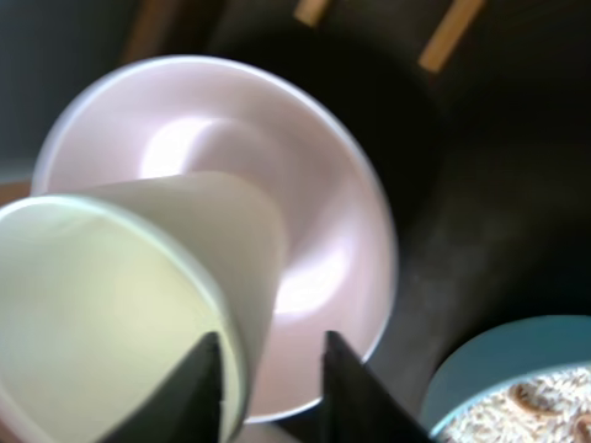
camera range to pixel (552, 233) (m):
0.15
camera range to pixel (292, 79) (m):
0.15
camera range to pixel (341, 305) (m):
0.14
